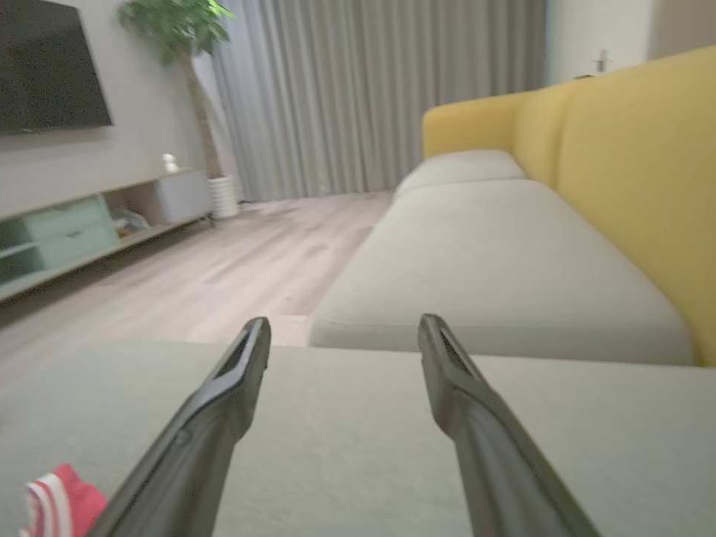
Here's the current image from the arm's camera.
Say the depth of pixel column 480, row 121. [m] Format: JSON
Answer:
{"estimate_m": 2.65}
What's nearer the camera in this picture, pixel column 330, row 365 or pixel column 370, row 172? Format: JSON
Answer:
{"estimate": "pixel column 330, row 365"}
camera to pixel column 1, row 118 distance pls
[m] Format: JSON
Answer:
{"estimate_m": 1.82}
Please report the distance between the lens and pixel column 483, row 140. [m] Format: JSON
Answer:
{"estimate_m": 2.67}
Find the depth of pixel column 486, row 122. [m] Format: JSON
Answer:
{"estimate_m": 2.63}
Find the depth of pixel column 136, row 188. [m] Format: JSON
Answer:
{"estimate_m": 2.61}
